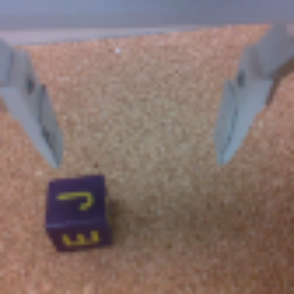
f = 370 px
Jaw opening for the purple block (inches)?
1.3 in.
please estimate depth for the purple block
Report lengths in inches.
8.6 in.
